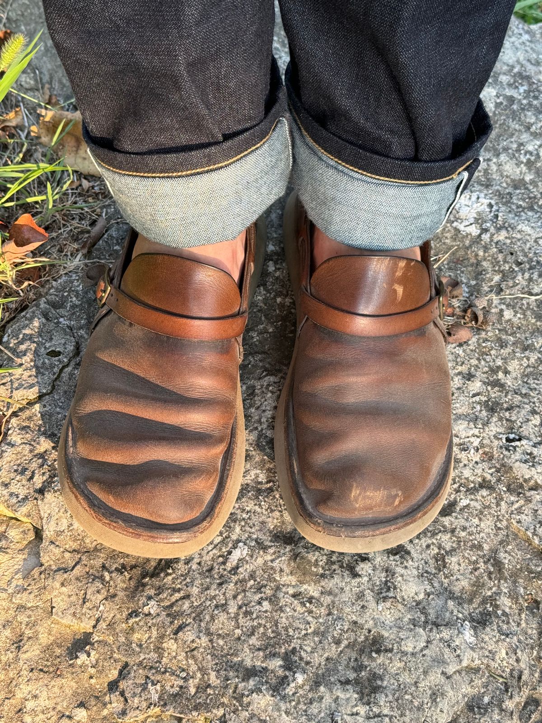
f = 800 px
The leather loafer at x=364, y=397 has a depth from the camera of 49.9 centimetres.
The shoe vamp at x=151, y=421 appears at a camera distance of 48.6 centimetres.
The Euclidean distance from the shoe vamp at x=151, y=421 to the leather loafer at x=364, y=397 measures 13.2 centimetres.
